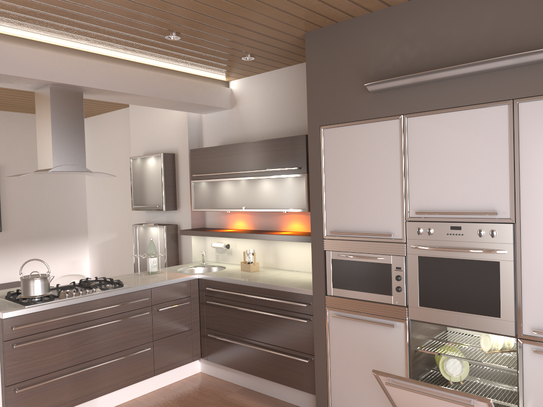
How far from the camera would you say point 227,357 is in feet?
13.0

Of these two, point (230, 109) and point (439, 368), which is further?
point (230, 109)

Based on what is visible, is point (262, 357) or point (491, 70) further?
point (262, 357)

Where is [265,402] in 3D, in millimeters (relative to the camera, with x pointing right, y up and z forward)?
(-47, -1527, 3606)

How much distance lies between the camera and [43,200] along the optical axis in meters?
6.10

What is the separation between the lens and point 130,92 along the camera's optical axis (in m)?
3.74

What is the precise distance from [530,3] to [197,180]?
3031 mm

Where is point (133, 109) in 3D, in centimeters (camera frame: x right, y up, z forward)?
(-159, 108, 542)

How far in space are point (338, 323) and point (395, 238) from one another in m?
0.73

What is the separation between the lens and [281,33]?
323 cm

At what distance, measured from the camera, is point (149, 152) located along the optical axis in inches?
207

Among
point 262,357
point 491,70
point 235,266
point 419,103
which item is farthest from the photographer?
point 235,266

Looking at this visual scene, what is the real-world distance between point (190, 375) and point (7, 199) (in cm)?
337

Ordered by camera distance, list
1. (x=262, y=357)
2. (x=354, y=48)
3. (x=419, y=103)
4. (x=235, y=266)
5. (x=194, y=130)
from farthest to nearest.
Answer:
(x=194, y=130)
(x=235, y=266)
(x=262, y=357)
(x=354, y=48)
(x=419, y=103)

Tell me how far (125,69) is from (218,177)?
1207 millimetres

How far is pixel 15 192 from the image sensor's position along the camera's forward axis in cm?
584

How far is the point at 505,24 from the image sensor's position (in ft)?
7.90

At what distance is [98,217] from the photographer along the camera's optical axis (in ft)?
20.8

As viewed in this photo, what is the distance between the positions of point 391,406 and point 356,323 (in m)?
0.54

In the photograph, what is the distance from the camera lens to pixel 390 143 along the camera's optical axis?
286 centimetres

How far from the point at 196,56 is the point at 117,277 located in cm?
201

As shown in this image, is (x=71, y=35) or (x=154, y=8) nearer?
(x=154, y=8)

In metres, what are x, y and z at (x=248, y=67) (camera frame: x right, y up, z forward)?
(-0.20, 1.18, 4.07)
